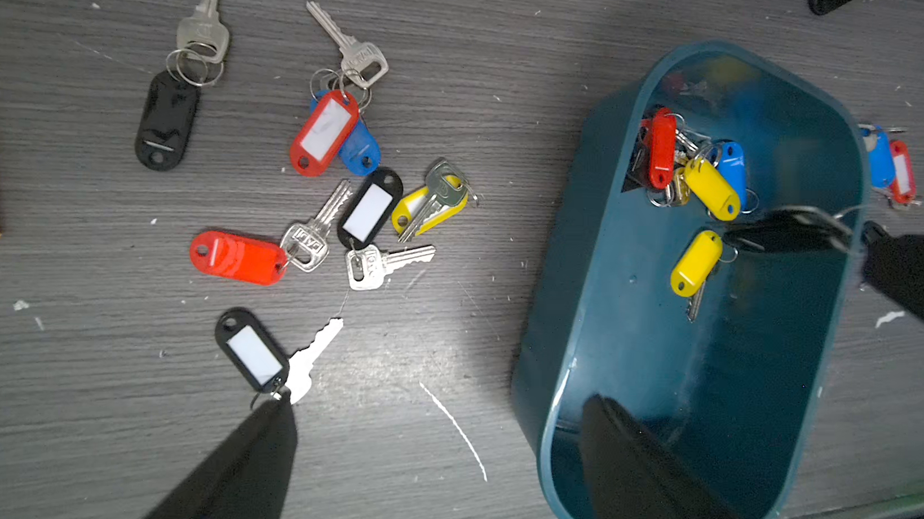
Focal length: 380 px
Q1. If a waterline drawn on the image rose steadily from its bottom edge, which of the silver key at pixel (362, 56) or the blue tag at pixel (359, 152) would it reach last?
[a] the silver key
[b] the blue tag
A1. a

Q2. A scan reads the image's pixels row by row starting from the top. Which does it reach first, the silver key at pixel (362, 56) or the yellow tag at pixel (411, 201)?
[a] the yellow tag
[b] the silver key
A2. b

